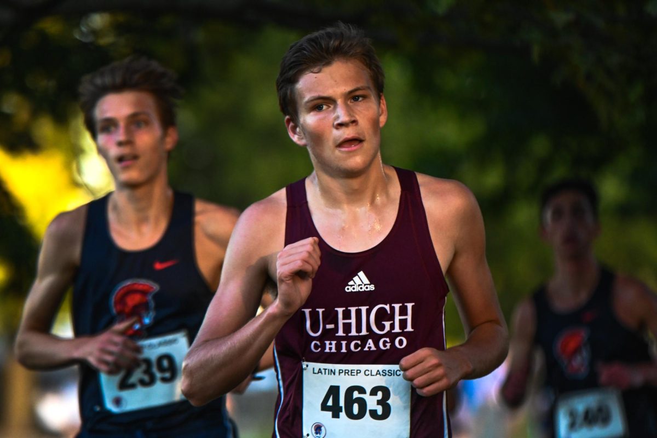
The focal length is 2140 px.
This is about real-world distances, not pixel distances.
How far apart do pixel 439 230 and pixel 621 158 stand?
11055 mm

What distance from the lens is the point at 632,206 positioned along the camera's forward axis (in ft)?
83.0

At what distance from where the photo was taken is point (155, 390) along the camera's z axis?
972 centimetres

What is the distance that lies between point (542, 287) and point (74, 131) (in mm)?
7147

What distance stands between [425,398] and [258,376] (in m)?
2.16

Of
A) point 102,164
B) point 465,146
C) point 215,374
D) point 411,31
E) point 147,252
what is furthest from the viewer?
point 102,164

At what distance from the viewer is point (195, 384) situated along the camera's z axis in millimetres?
7078

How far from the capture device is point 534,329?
13812 mm

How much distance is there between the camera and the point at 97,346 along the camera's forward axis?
30.9 ft

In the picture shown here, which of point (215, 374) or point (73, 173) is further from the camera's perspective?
point (73, 173)

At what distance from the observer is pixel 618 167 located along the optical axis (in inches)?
787

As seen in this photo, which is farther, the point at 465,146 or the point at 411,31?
the point at 465,146

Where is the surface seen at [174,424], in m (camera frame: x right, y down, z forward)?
(-0.69, 0.92, 9.61)

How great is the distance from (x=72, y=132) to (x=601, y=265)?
7.11 metres

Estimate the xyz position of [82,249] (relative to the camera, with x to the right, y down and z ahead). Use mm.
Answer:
(-1169, 147, 10187)

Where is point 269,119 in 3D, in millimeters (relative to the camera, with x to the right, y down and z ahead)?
(-1216, -2064, 44219)

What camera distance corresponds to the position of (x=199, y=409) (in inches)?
380

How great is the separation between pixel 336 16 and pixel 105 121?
4.45 meters

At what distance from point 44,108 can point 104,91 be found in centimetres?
547

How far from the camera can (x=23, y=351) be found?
33.5ft

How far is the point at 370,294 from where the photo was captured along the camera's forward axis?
7219mm

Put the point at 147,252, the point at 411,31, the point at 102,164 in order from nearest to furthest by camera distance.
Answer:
the point at 147,252 < the point at 411,31 < the point at 102,164

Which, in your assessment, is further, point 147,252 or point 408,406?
point 147,252
